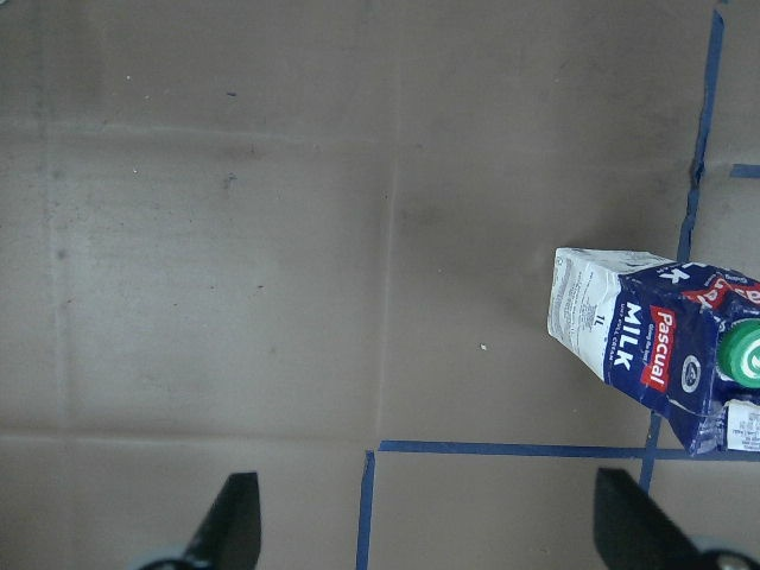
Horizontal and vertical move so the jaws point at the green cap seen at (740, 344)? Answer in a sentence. That's 15.0 centimetres right and 2.2 centimetres up.
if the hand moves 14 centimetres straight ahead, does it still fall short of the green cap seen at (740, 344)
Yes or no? No.
